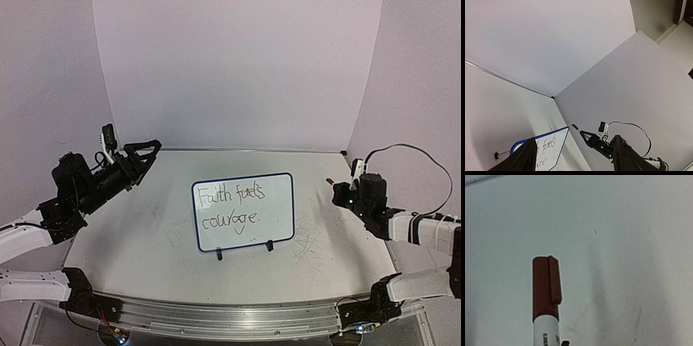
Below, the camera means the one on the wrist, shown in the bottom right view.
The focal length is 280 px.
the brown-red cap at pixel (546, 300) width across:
0.5 in
